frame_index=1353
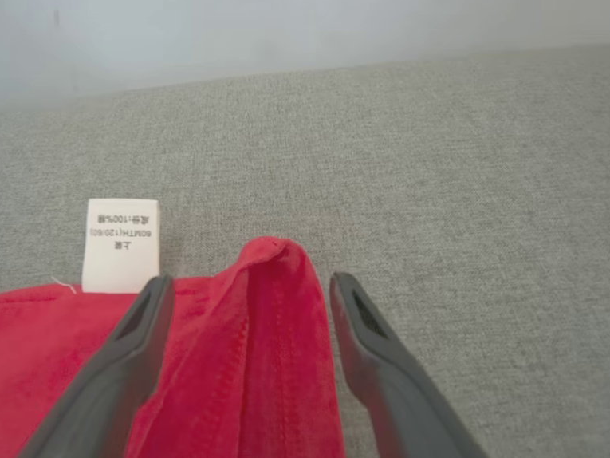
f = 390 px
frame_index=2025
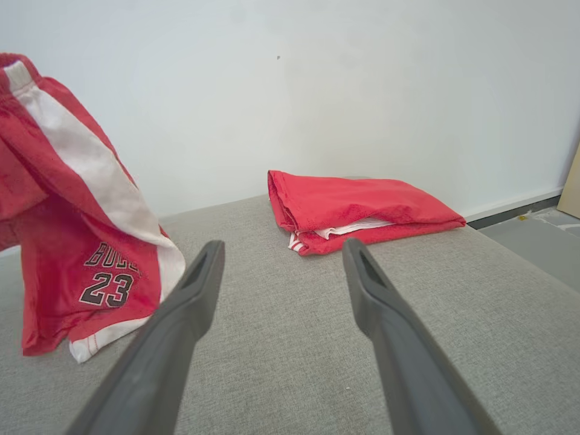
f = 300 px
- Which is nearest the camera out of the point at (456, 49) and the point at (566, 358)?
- The point at (566, 358)
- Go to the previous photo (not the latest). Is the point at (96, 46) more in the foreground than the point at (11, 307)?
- No
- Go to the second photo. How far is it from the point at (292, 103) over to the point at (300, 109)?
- About 20 mm
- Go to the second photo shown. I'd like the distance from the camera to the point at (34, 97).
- About 190 mm
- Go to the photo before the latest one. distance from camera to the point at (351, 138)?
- About 181 mm
